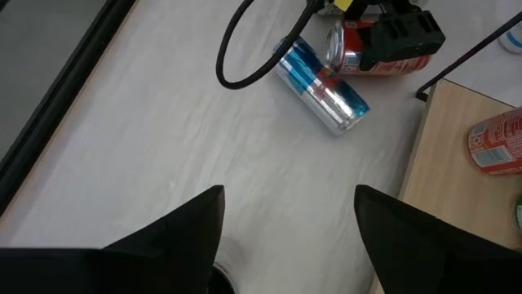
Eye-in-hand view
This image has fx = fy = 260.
The TCP must translate sideways to align with the red can at (x=495, y=135), by 227 mm to the right.
Counting only the direction the gripper points, the red can at (x=495, y=135) is ahead of the jaw tips by 161 mm.
